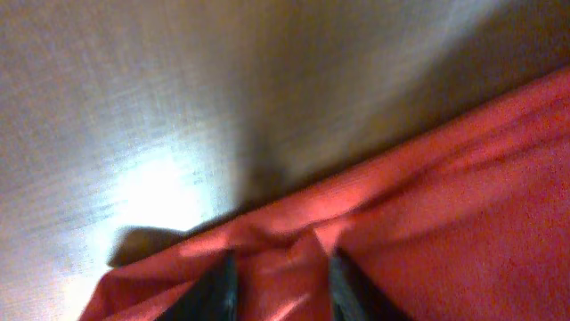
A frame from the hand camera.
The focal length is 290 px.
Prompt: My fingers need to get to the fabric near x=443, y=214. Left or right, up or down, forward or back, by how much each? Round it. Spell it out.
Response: right five centimetres; up two centimetres; forward zero centimetres

